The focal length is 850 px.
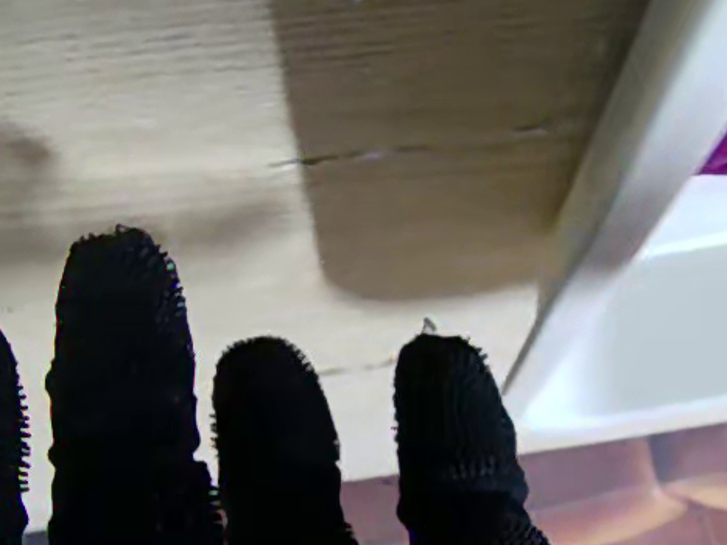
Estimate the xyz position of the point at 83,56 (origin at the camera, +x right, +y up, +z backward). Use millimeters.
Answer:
(-38, 29, -119)

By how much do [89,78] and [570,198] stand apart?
0.097 meters

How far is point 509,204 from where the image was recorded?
178 mm

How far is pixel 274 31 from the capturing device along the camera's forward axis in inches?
4.72

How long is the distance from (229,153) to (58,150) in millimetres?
27

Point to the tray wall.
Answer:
(653, 133)

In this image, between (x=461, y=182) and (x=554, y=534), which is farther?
(x=554, y=534)

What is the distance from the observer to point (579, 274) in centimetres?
12.7

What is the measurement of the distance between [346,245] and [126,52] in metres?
0.074

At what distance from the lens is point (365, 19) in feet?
0.397

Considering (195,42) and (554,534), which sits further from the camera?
(554,534)

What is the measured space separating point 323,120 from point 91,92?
36 millimetres

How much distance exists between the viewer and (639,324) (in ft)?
0.705

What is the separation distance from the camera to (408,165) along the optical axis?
0.516 ft

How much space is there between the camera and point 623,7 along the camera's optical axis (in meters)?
0.127

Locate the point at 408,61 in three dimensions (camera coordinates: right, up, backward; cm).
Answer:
(0.7, 3.1, -13.0)

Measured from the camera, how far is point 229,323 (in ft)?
0.698

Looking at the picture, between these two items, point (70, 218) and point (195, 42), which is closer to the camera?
point (195, 42)
